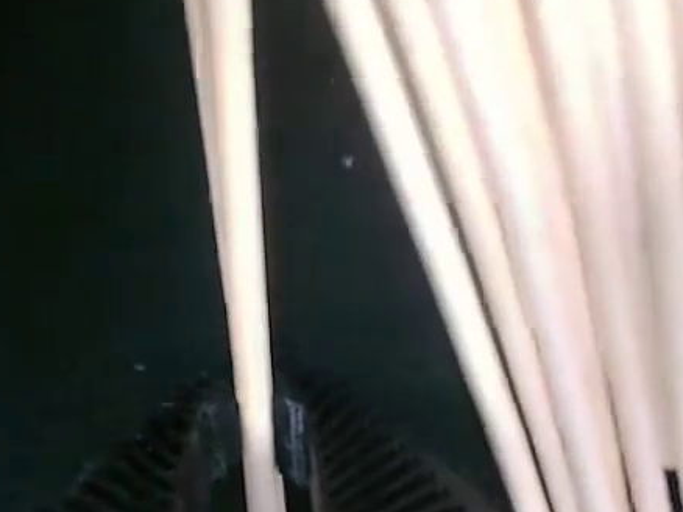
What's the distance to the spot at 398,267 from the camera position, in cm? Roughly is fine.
I'd estimate 12 cm.
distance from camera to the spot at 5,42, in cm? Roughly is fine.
About 10 cm.
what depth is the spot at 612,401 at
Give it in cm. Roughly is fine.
Somewhere near 13 cm.
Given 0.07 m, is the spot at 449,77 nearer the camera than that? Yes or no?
No.
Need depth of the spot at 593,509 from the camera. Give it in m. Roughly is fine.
The camera is 0.13 m from the spot at 593,509.
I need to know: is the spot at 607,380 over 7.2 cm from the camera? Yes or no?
Yes.
